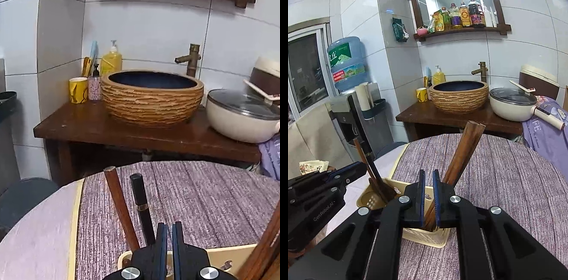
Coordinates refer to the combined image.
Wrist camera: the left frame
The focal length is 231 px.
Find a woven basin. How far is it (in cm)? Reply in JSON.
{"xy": [152, 101], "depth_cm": 68.4}
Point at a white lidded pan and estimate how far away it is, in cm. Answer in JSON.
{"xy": [242, 116], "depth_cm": 68.1}
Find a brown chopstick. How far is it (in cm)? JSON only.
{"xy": [117, 202], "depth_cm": 14.1}
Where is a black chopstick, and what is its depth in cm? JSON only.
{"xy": [139, 199], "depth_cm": 14.4}
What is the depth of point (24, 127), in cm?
76.8
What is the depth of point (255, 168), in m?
0.749
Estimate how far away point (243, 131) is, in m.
0.714
